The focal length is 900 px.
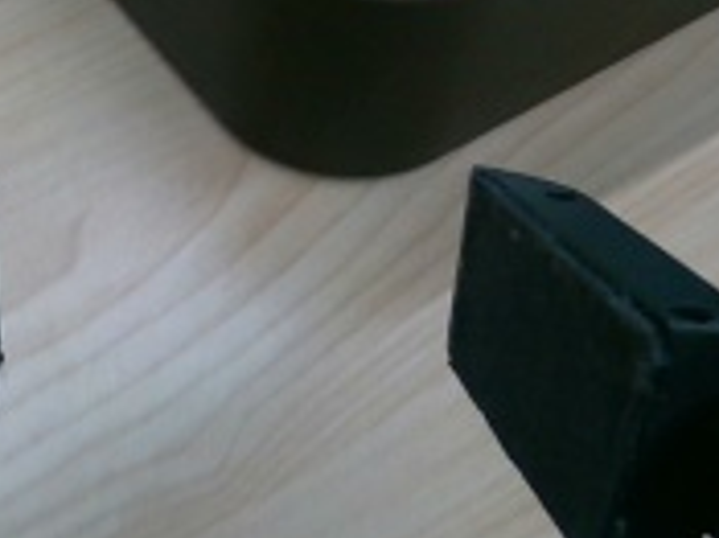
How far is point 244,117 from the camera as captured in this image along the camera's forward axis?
23.2 cm

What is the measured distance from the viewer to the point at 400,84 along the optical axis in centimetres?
21.1

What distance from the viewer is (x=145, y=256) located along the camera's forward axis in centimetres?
21.8

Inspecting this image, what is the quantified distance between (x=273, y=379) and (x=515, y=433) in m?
0.110

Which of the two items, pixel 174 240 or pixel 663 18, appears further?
pixel 663 18

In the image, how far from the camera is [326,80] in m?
0.209

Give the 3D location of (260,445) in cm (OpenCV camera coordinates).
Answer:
(-2.2, 3.9, 19.8)

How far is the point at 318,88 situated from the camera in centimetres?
21.1

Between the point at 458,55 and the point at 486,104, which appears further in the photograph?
the point at 486,104

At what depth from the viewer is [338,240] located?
0.757ft

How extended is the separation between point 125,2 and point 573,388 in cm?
20.6

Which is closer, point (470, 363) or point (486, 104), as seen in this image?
point (470, 363)

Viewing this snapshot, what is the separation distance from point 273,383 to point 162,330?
0.096ft

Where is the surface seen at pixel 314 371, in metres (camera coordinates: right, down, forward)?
(-0.011, 0.024, 0.210)

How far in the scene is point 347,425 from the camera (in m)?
0.205

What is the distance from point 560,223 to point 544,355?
1.4cm

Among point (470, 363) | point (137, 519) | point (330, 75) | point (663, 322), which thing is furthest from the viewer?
point (330, 75)

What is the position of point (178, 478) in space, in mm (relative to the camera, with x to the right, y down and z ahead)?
(-39, 46, 191)

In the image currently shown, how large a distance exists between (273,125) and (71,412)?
0.088 metres

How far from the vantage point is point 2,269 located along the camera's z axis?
0.209 metres

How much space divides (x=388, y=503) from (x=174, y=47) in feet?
0.436

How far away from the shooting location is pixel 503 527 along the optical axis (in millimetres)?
200

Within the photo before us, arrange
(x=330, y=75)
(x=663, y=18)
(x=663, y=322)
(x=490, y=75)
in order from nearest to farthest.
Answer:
(x=663, y=322)
(x=330, y=75)
(x=490, y=75)
(x=663, y=18)
